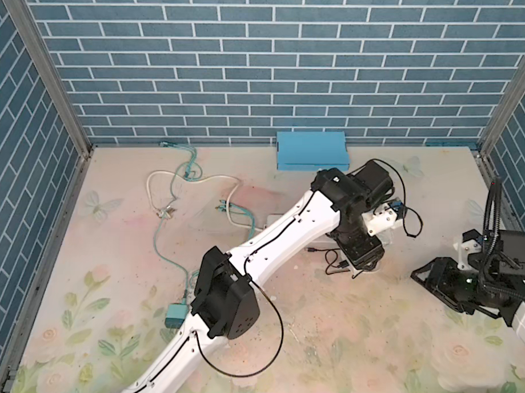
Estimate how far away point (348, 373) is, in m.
0.838
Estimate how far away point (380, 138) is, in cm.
126.8
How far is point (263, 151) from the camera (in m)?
1.231
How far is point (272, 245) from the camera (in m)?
0.613
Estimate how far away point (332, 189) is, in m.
0.662
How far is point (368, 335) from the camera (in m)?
0.888
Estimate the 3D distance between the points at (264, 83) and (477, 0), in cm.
52.8
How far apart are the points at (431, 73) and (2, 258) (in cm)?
110.2
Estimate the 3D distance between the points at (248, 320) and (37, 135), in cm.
75.5
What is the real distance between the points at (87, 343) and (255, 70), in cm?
74.3
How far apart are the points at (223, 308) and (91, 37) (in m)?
0.757
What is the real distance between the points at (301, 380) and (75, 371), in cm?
45.1
